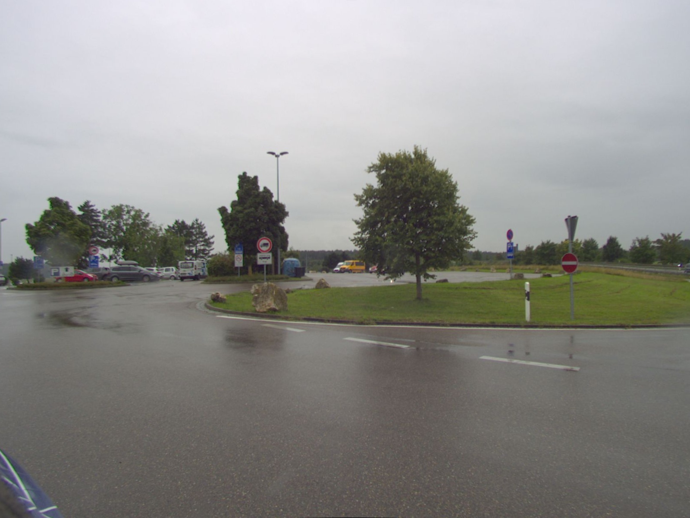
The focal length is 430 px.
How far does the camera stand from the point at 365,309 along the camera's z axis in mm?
14605

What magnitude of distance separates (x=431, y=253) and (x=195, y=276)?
34.3m

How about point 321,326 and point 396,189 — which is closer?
point 321,326

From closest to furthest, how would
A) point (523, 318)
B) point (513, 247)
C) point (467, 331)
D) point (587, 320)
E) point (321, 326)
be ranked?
point (467, 331) → point (321, 326) → point (587, 320) → point (523, 318) → point (513, 247)

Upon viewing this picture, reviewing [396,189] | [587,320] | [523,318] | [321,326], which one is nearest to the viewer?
[321,326]

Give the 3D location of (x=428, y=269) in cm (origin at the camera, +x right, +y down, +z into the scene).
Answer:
(286, 33, 1465)

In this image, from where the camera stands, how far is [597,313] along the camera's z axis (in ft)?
47.0

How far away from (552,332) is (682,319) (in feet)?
19.2

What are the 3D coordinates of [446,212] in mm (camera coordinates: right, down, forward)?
(3424, -1518, 14427)

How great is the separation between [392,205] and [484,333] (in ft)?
21.5

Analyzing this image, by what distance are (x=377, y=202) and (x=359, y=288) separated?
5507mm

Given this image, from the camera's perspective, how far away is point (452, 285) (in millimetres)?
20369

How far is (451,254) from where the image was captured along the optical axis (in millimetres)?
16235

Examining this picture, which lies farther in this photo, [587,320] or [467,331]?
[587,320]

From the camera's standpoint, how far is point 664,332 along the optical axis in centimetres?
1027

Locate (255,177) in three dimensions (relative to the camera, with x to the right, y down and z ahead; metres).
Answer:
(-6.60, -5.90, 32.08)

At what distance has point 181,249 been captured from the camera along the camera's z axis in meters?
78.7

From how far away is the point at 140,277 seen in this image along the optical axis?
43.9 metres

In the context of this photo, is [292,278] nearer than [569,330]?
No

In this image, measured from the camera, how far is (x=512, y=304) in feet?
52.6

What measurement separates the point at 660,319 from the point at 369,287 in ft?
36.1

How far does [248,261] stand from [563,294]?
2143 cm

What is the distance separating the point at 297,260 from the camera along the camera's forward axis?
3764 cm
